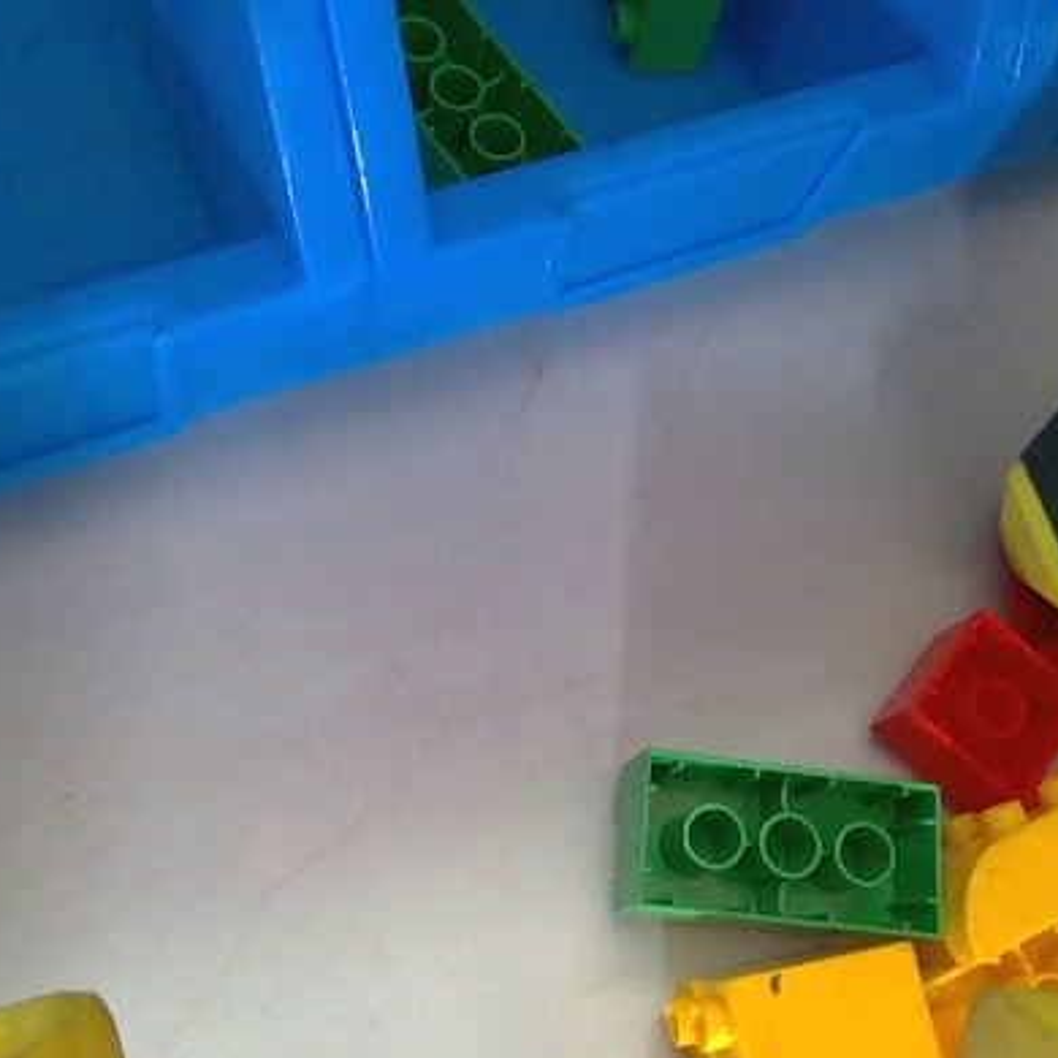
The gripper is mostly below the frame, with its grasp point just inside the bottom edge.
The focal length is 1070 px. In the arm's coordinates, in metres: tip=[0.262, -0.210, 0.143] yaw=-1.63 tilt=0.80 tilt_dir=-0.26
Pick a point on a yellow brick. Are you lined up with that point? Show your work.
Yellow brick: pixel (812, 1056)
Where the gripper would land if it went straight down: (415, 1029)
Offset right in the picture ≈ 0.069 m
Offset up in the picture ≈ -0.006 m
Picture right, in the arm's axes = (cos(yaw), sin(yaw)) = (cos(-1.63), sin(-1.63)) = (-0.059, -0.998)
Picture up, in the arm's axes = (-sin(yaw), cos(yaw)) = (0.998, -0.059)
Move = offset right × picture right + offset up × picture up = 0.069 × (-0.059, -0.998) + (-0.006) × (0.998, -0.059) = (-0.010, -0.069) m
New position = tip + move = (0.262, -0.210) + (-0.010, -0.069) = (0.252, -0.279) m
Length of the move = √((-0.010)² + (-0.069)²) = 0.070 m
Lined up (within 0.02 m)? 0.070 ≥ 0.02, so no
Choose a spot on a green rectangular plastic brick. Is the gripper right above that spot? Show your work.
Green rectangular plastic brick: pixel (657, 39)
Where the gripper would land if it went straight down: (415, 1029)
Offset right in the picture ≈ 0.056 m
Offset up in the picture ≈ 0.242 m
Picture right, in the arm's axes = (cos(yaw), sin(yaw)) = (cos(-1.63), sin(-1.63)) = (-0.059, -0.998)
Picture up, in the arm's axes = (-sin(yaw), cos(yaw)) = (0.998, -0.059)
Move = offset right × picture right + offset up × picture up = 0.056 × (-0.059, -0.998) + 0.242 × (0.998, -0.059) = (0.238, -0.070) m
New position = tip + move = (0.262, -0.210) + (0.238, -0.070) = (0.500, -0.280) m
Length of the move = √(0.238² + (-0.070)²) = 0.248 m
Lined up (within 0.02 m)? 0.248 ≥ 0.02, so no
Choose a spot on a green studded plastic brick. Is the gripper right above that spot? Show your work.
Green studded plastic brick: pixel (728, 839)
Where the gripper would land if it went straight down: (415, 1029)
Offset right in the picture ≈ 0.061 m
Offset up in the picture ≈ 0.036 m
Picture right, in the arm's axes = (cos(yaw), sin(yaw)) = (cos(-1.63), sin(-1.63)) = (-0.059, -0.998)
Picture up, in the arm's axes = (-sin(yaw), cos(yaw)) = (0.998, -0.059)
Move = offset right × picture right + offset up × picture up = 0.061 × (-0.059, -0.998) + 0.036 × (0.998, -0.059) = (0.032, -0.063) m
New position = tip + move = (0.262, -0.210) + (0.032, -0.063) = (0.294, -0.273) m
Length of the move = √(0.032² + (-0.063)²) = 0.071 m
Lined up (within 0.02 m)? 0.071 ≥ 0.02, so no
